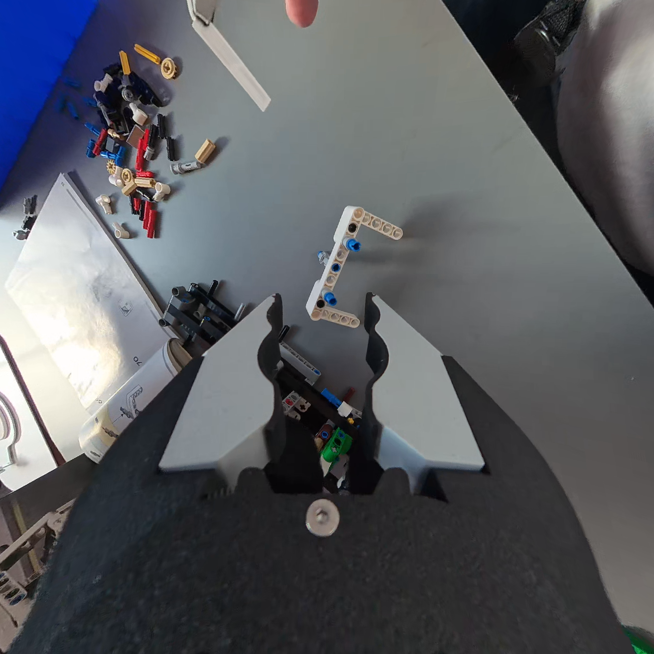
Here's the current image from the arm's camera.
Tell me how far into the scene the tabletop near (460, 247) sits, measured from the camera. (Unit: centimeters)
17.0 cm
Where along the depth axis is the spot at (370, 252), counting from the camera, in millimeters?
188 mm
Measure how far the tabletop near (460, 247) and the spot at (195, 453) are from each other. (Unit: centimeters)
17.4 cm
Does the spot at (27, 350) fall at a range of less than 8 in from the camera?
nope
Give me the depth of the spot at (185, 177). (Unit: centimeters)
22.2 cm
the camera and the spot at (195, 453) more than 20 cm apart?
nope
